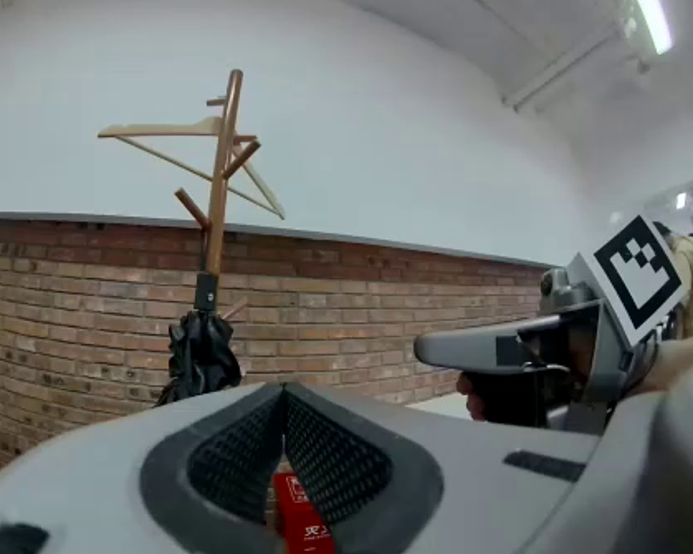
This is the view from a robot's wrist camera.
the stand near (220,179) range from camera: 40.3 cm
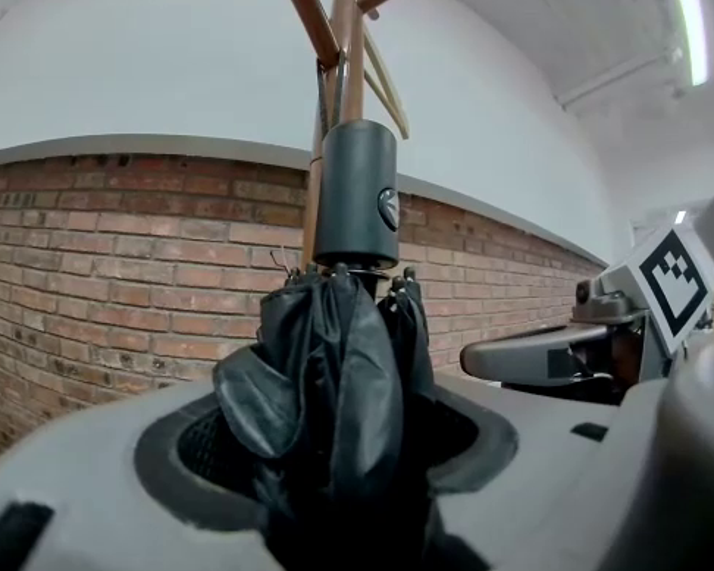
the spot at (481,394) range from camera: 7.7 cm
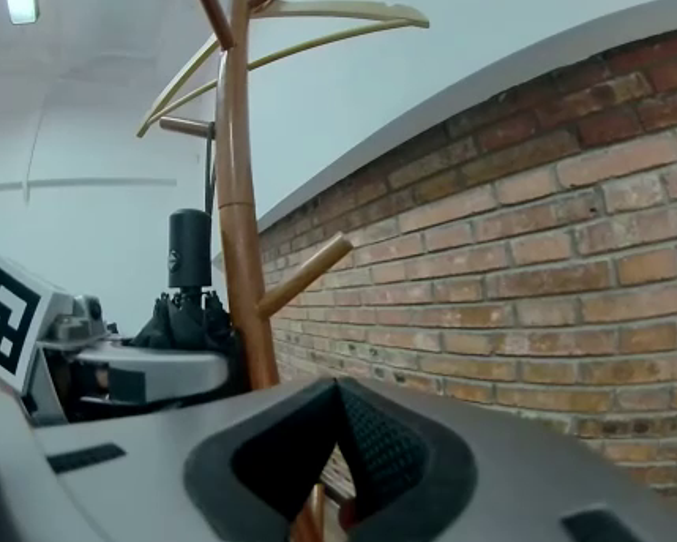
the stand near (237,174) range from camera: 18.7 cm
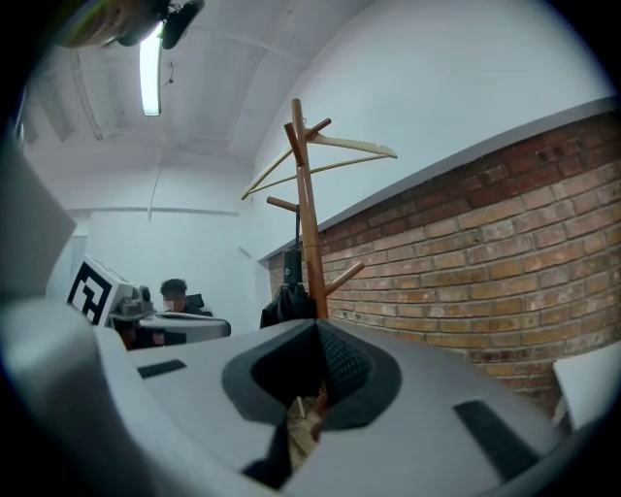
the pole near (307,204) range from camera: 29.2 cm
